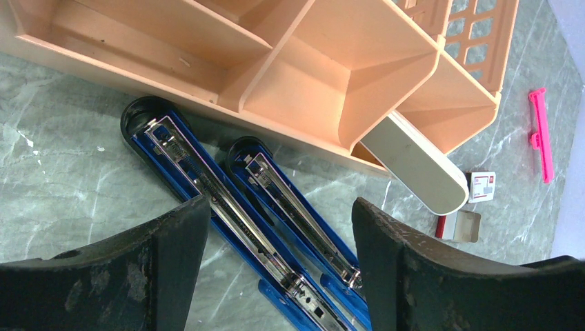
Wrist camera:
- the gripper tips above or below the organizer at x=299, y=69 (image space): below
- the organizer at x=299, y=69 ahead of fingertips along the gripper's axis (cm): 7.9
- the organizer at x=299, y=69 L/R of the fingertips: right
